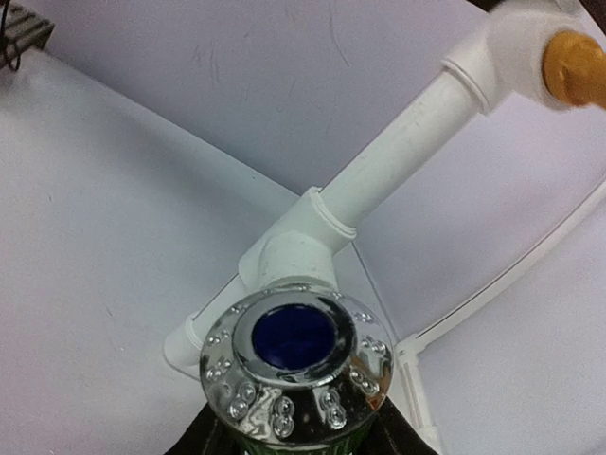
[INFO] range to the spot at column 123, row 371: 19.5 cm
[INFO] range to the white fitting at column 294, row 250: 14.7 cm
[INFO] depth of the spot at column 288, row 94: 52.6 cm
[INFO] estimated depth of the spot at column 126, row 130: 37.8 cm
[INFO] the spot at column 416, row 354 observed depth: 49.6 cm
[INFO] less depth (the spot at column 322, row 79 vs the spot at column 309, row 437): the spot at column 309, row 437
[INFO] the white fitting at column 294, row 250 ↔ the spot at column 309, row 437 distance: 10.0 cm
